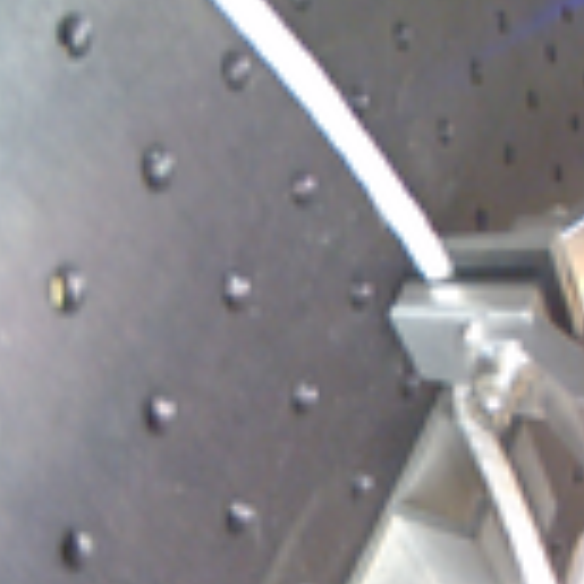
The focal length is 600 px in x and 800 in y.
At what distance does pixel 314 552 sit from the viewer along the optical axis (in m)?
0.130

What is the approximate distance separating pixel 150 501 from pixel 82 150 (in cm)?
5.0

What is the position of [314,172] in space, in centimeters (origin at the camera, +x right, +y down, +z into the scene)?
(0.5, -2.0, 13.2)

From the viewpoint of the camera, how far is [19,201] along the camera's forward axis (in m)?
0.093

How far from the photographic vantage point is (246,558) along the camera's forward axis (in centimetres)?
11.9

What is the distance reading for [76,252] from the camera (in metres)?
0.099

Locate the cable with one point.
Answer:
[309,87]

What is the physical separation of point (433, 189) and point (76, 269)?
0.321 ft

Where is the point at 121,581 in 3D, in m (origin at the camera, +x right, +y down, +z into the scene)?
(-0.032, 0.040, 0.102)

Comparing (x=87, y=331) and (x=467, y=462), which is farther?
(x=467, y=462)

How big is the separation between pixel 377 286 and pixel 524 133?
0.276ft

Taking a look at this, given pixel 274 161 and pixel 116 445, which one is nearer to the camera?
pixel 116 445

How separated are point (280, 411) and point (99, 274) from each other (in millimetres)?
45

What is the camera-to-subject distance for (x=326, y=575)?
0.434ft

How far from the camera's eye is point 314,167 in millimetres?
133

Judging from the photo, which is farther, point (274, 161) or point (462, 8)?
point (462, 8)

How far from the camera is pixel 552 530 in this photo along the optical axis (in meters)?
0.201

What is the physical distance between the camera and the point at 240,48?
0.397 feet
